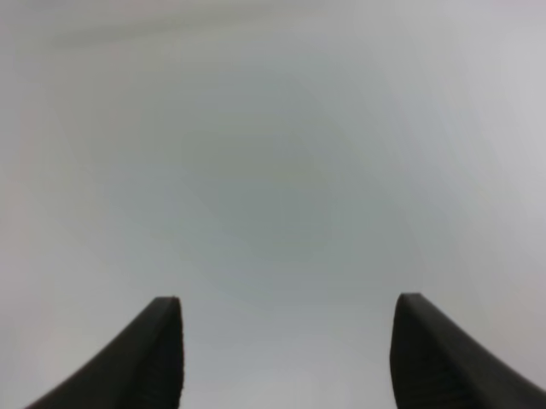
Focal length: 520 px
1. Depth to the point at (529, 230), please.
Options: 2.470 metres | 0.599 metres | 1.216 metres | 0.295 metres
0.295 metres
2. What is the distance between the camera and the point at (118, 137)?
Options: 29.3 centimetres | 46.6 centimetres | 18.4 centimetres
29.3 centimetres
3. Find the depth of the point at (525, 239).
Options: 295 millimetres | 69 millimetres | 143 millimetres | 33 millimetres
295 millimetres
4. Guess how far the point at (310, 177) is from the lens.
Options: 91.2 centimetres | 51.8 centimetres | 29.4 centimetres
29.4 centimetres
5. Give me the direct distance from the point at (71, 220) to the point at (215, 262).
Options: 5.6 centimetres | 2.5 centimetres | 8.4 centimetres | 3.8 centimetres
8.4 centimetres
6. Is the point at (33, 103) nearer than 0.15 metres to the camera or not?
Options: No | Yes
No
